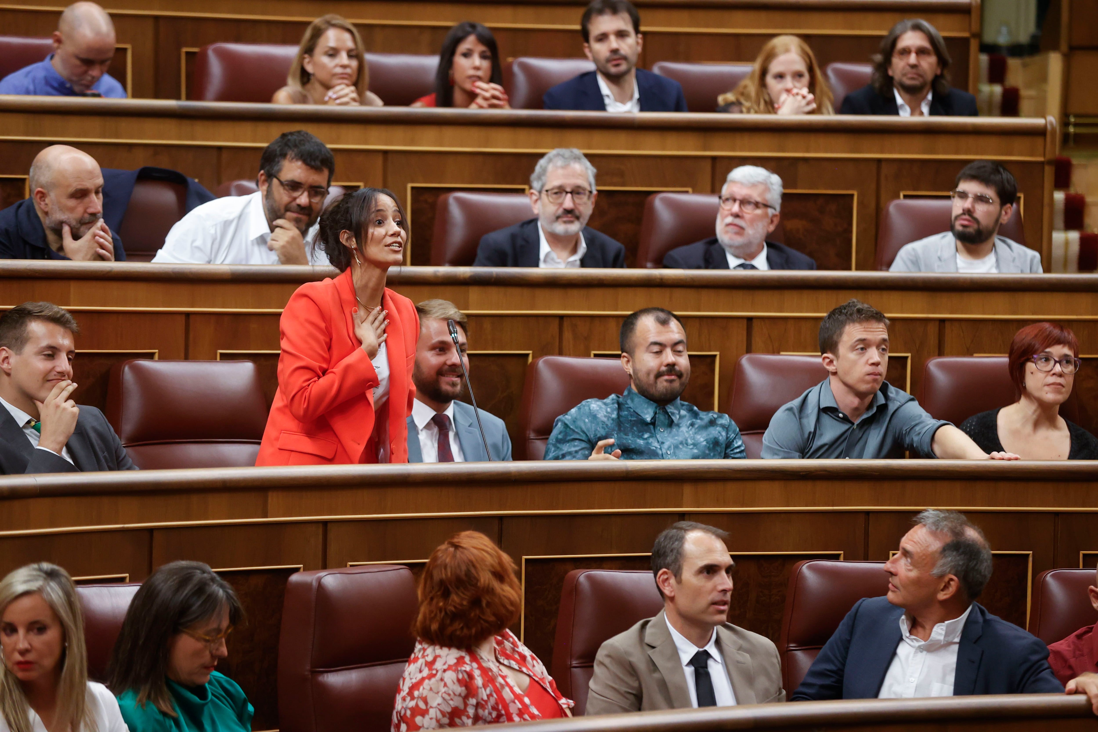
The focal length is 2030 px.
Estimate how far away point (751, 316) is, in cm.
629.2
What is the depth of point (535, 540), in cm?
524.8
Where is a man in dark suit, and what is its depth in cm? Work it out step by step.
Location: (931, 629)
Edges: (793, 695), (1021, 629)
Size in the image = sqrt((1021 - 793)^2 + (695 - 629)^2) = 237 px
Actual size ≈ 57.7 cm
Depth = focal length * actual size / size in the image = 2030 * 57.7 / 237 = 494.2 cm
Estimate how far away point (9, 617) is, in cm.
425.4
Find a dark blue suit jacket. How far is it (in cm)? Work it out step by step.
Location: (880, 641)
Edges: (816, 656), (1046, 656)
Size in the image = 1046 - 816 = 230 px
Actual size ≈ 55.9 cm
Depth = focal length * actual size / size in the image = 2030 * 55.9 / 230 = 493.4 cm
